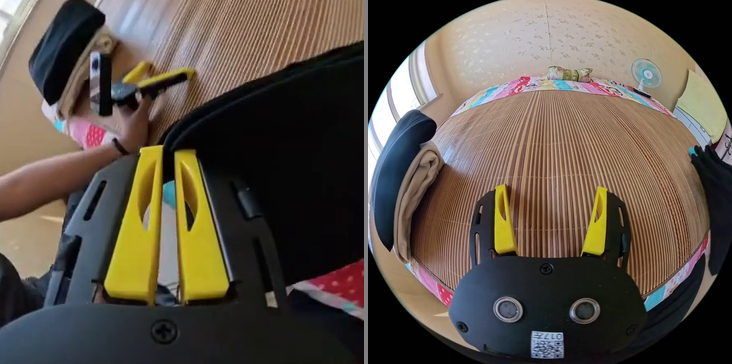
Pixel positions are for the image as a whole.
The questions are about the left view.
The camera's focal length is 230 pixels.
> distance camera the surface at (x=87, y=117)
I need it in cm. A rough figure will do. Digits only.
80
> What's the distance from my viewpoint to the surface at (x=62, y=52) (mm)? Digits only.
675
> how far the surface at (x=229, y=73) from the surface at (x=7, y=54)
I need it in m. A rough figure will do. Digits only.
1.76
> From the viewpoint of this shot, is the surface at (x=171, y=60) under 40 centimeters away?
nope
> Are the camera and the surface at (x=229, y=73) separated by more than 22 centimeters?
yep
